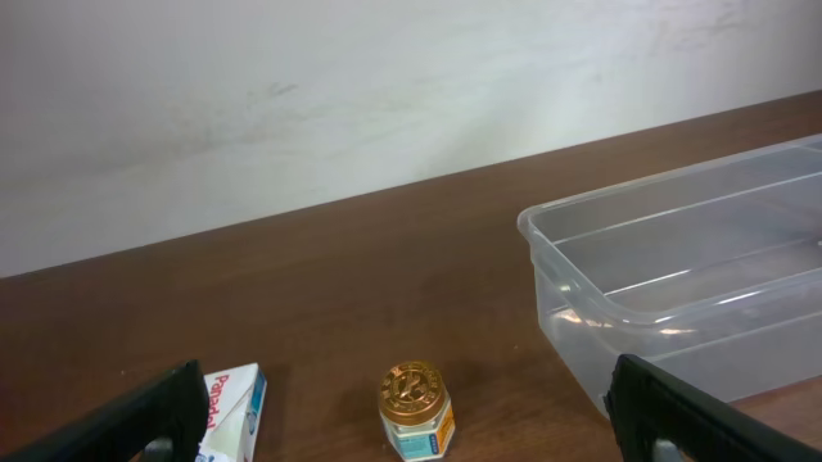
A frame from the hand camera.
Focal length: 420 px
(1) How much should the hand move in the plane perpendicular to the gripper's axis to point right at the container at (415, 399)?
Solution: Right by 2 mm and down by 117 mm.
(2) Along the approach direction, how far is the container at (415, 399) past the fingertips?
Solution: 100 mm.
